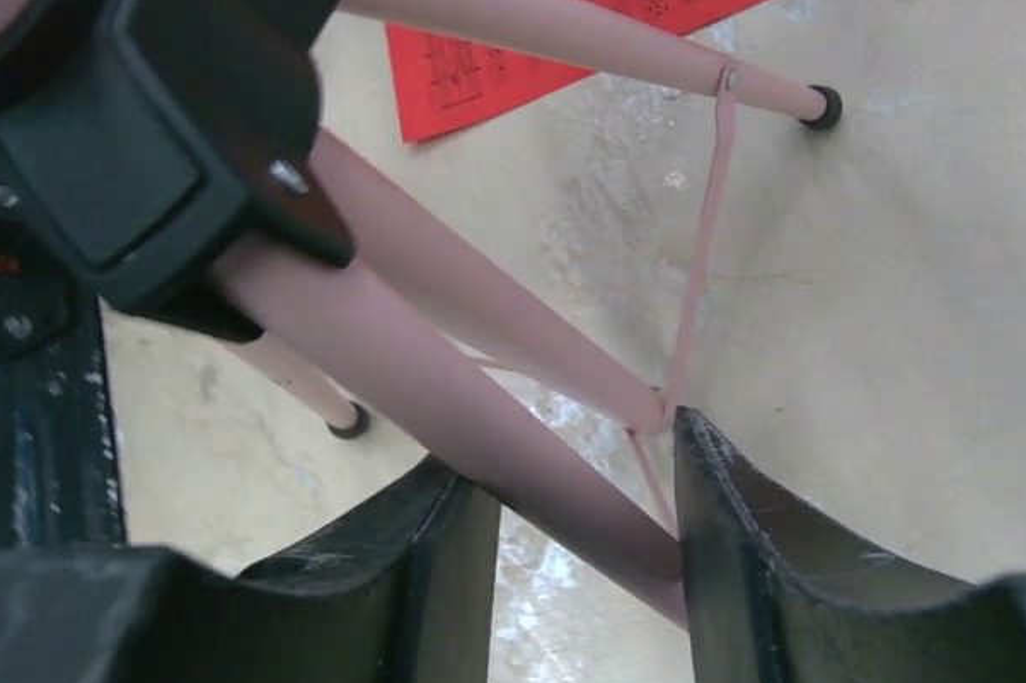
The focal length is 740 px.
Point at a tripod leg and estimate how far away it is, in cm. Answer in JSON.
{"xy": [333, 310], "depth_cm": 8.6}
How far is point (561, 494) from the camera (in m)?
0.115
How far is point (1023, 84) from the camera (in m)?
0.331
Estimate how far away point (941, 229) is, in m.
0.325
